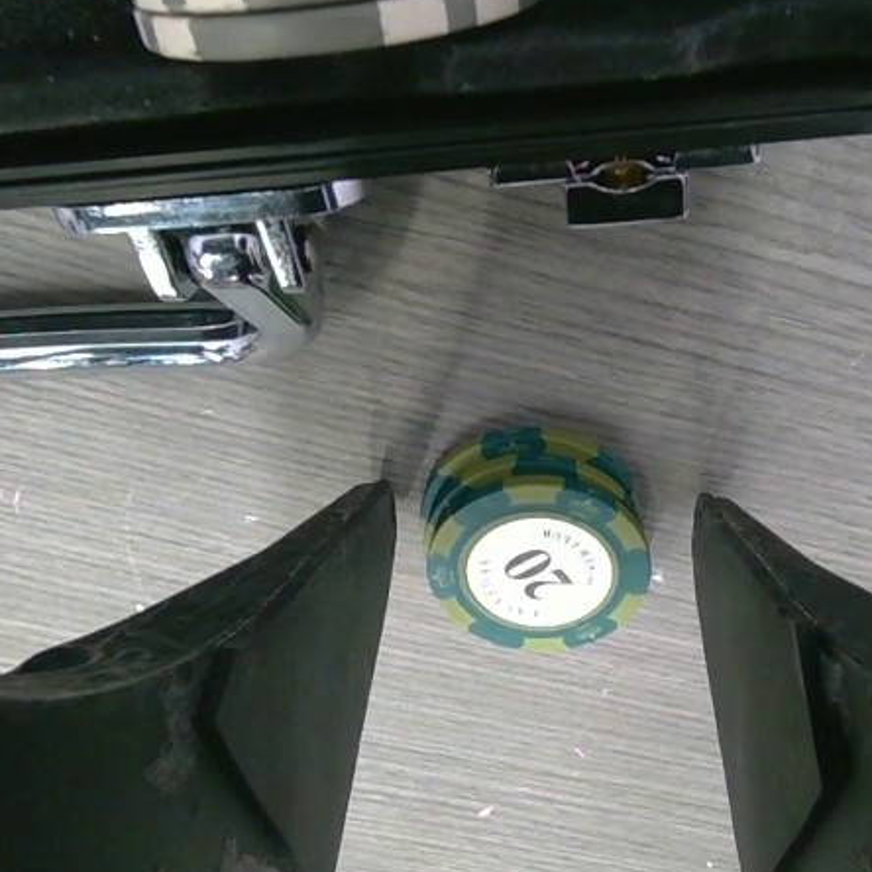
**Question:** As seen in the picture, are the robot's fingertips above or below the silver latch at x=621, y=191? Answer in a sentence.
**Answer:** In the picture, the robot's fingertips are below the silver latch at x=621, y=191.

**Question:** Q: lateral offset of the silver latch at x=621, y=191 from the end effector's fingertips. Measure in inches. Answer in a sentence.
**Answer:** To line the gripper up with the silver latch at x=621, y=191, it needs to move 0.4 inches to the right.

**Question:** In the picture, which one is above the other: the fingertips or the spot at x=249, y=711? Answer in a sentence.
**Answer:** The fingertips appear above the spot at x=249, y=711 in the picture.

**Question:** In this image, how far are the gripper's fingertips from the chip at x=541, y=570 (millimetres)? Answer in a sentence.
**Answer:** Right now, the chip at x=541, y=570 is 11 millimetres from the gripper tips.

